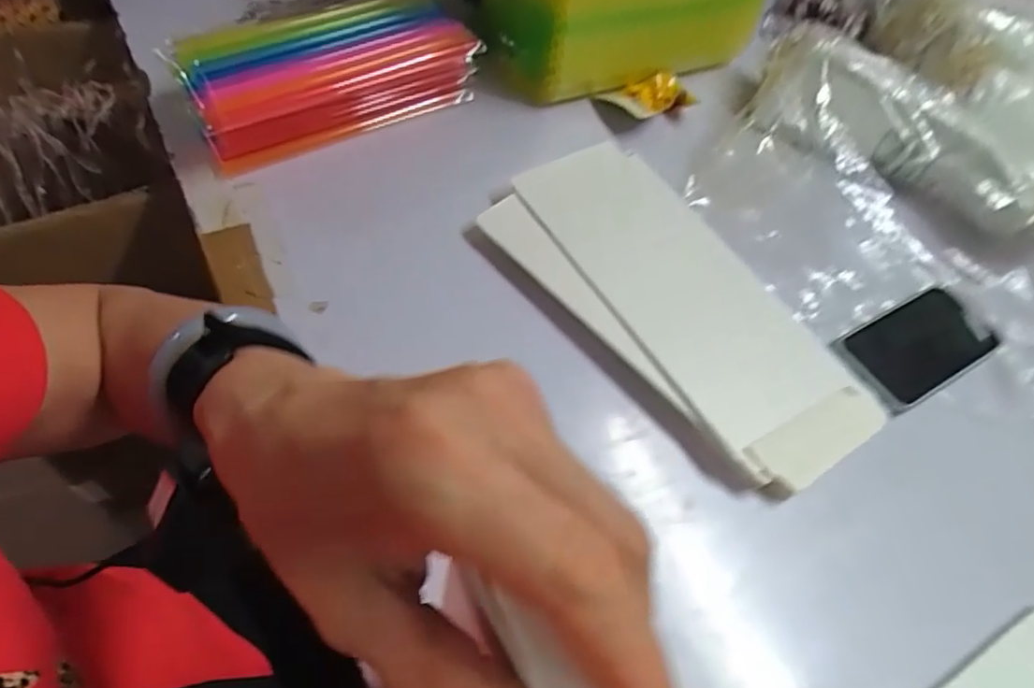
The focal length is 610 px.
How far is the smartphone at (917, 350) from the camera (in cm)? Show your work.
Edge pixels: (863, 381), (968, 309)
Actual span across the line of sight ≈ 11.3 cm
Span in pixels = √((968 - 863)² + (381 - 309)²) = 127 px
Distance = focal length × actual span / span in pixels = 610 × 11.3 / 127 = 54.3 cm
